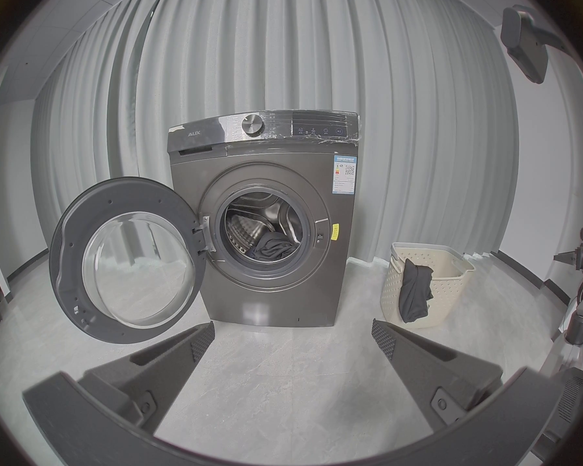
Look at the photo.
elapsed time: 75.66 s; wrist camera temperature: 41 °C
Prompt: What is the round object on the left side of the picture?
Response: The open washing machine door

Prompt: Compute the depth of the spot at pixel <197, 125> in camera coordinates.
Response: 42.4 centimeters.

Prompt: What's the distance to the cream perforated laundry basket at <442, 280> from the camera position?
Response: 53.4 centimeters.

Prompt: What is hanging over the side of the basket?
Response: A dark piece of clothing

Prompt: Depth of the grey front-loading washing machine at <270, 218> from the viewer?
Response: 84.1 centimeters.

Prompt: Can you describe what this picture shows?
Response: A wide-angle view shows a grey front-loading washing machine with its door open and dark fabric inside, next to a cream basket with a dark garment over its edge, in front of pale curtains, with gripper jaws in the foreground.

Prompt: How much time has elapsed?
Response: 75.66 s

